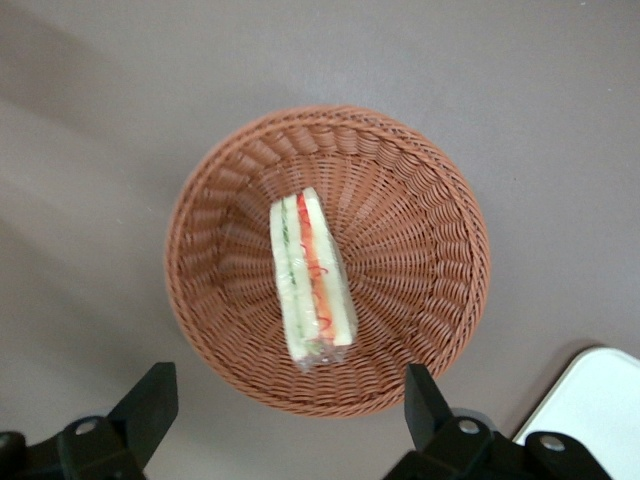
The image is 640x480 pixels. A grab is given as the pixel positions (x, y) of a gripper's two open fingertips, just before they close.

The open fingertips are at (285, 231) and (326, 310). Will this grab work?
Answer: No

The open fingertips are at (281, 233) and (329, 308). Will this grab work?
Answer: No

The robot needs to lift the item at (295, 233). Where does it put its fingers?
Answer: [[271, 302], [352, 286]]

